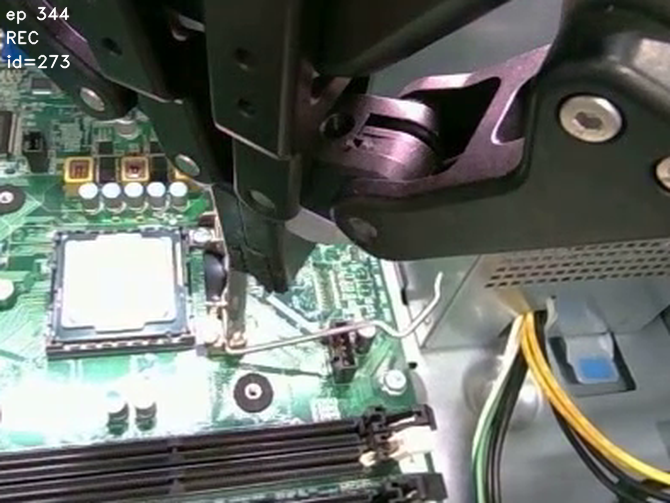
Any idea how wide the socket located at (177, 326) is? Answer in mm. 40 mm
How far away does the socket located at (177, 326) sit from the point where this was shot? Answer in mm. 202 mm
